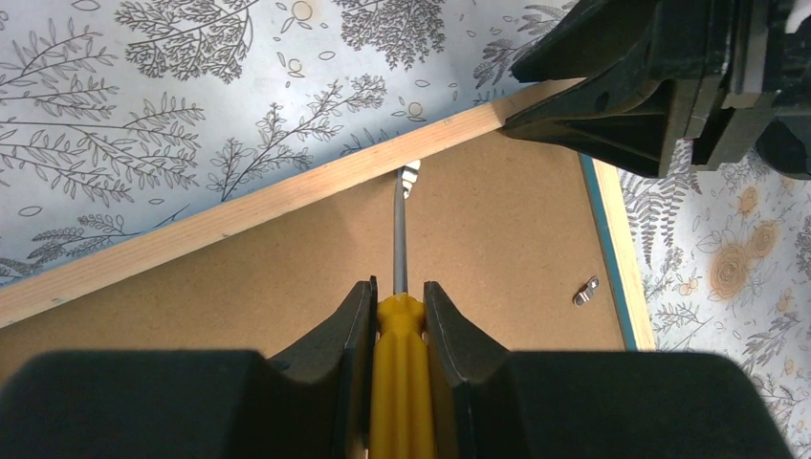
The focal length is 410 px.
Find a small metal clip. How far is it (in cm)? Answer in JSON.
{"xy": [583, 295], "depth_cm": 26.1}
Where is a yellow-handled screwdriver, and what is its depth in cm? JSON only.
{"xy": [401, 429], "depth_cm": 8.6}
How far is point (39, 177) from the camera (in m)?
0.17
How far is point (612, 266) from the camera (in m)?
0.26
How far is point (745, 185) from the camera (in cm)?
31.0
